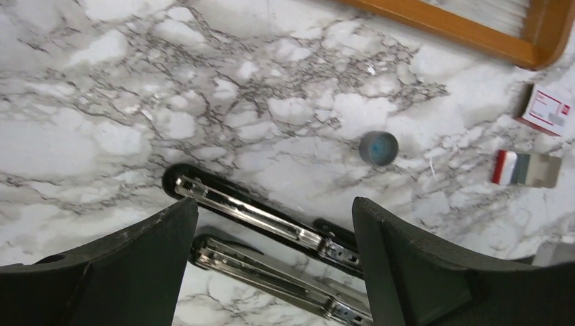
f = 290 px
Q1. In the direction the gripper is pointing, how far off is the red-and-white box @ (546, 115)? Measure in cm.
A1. About 16.6 cm

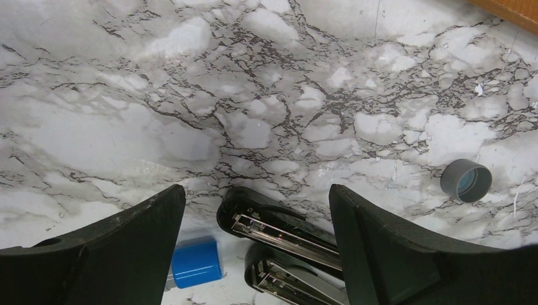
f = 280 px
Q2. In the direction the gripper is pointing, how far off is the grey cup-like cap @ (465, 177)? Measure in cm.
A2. About 4.8 cm

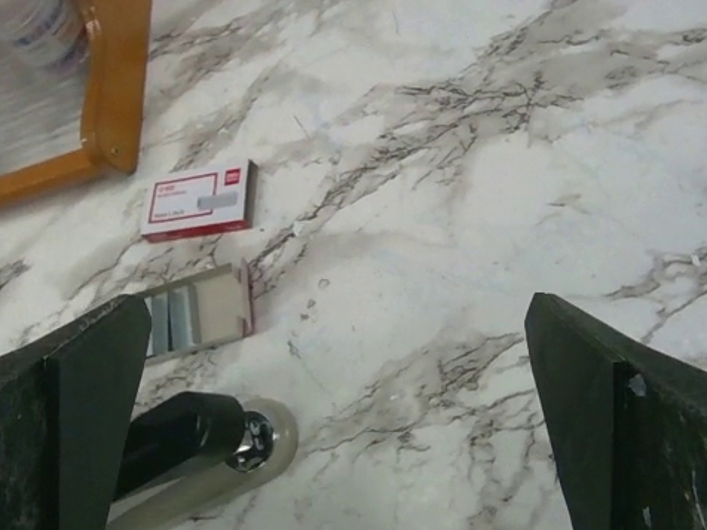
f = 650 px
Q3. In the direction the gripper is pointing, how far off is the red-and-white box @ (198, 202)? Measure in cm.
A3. About 16.4 cm

